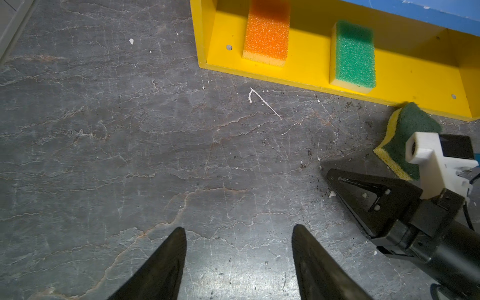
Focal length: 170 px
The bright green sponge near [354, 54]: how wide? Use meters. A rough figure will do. Roughly 0.07 meters.
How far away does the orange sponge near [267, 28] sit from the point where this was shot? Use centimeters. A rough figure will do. Roughly 27 centimeters.
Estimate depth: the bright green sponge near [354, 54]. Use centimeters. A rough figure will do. Roughly 28 centimeters.
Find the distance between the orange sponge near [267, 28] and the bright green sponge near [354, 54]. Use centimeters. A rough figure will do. Roughly 15 centimeters.
